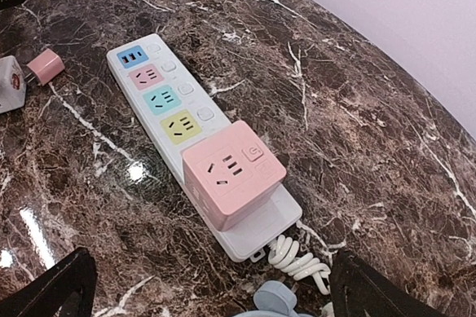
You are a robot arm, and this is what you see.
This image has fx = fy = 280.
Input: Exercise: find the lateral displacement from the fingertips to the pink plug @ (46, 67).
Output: 232 millimetres to the left.
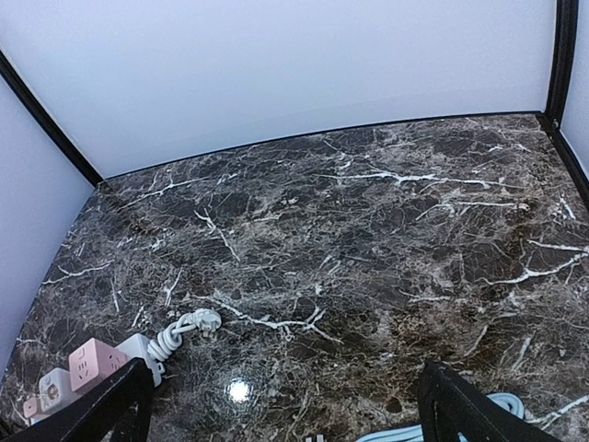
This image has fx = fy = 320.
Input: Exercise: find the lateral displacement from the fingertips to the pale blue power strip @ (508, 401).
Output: 206 millimetres to the right.
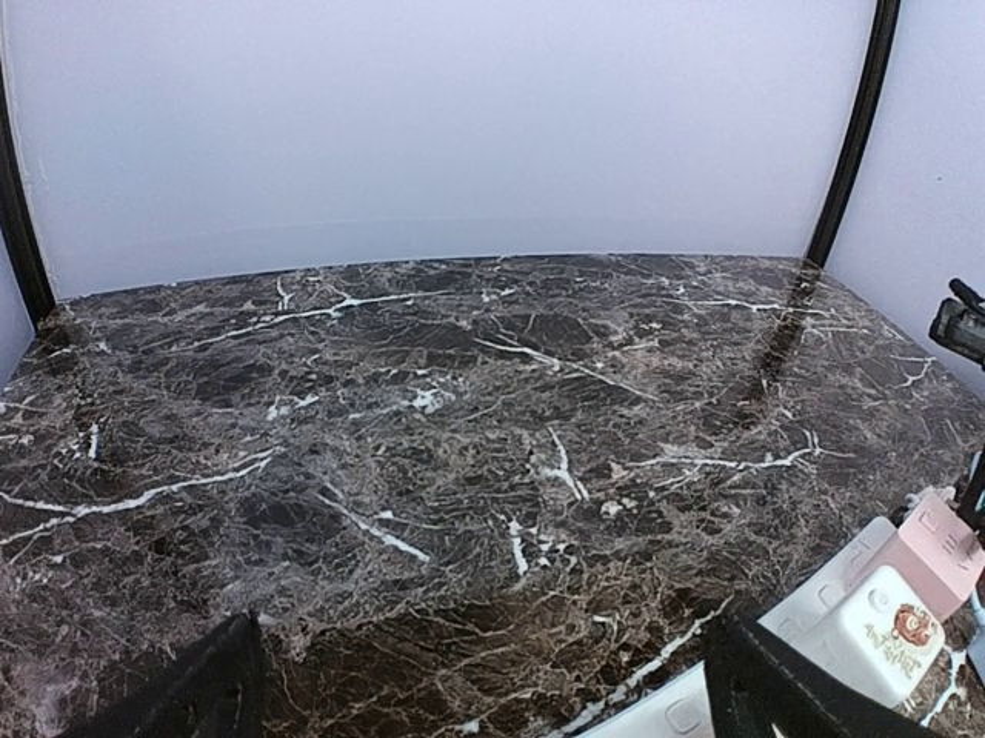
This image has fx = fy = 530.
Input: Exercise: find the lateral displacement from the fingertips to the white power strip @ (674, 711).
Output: 86 millimetres to the right.
